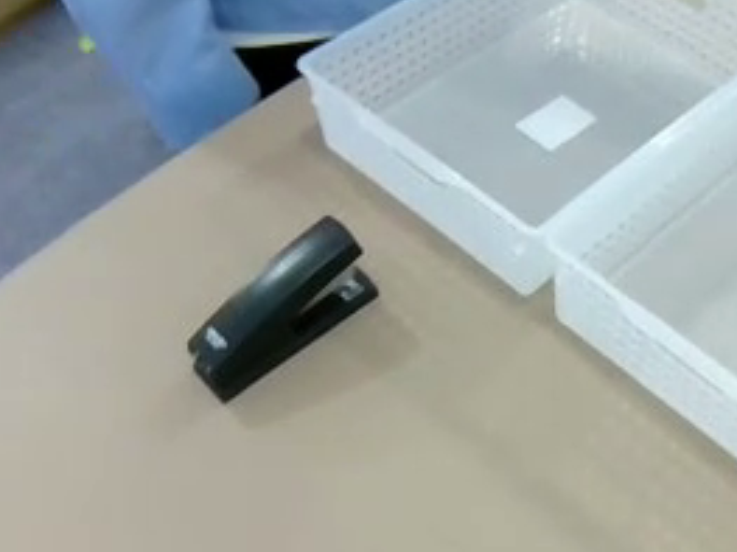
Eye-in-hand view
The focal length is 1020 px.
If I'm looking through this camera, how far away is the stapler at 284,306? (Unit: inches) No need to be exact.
23
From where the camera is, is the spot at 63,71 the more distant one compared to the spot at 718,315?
yes
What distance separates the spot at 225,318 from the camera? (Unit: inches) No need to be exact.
23
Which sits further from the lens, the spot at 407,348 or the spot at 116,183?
spot at 116,183
